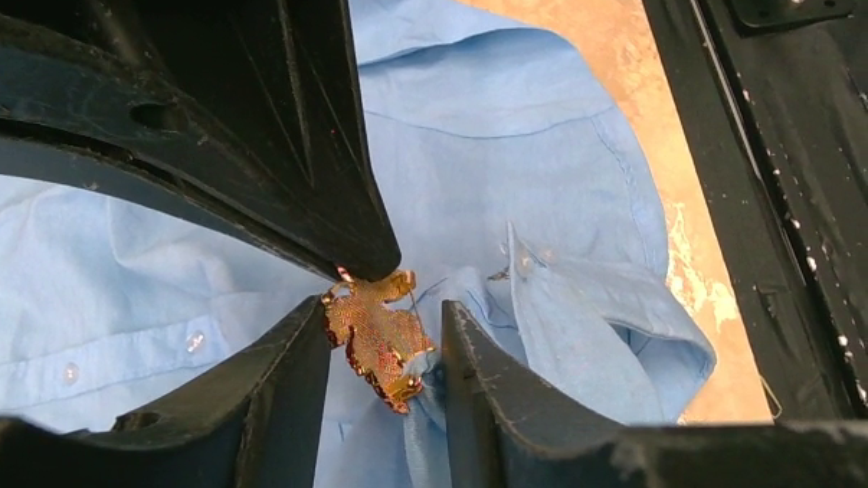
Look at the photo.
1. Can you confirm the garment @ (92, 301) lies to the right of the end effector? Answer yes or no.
No
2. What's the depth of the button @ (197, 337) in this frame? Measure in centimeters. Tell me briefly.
Roughly 33.4 centimeters.
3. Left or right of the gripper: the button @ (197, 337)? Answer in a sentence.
For the button @ (197, 337), it's left.
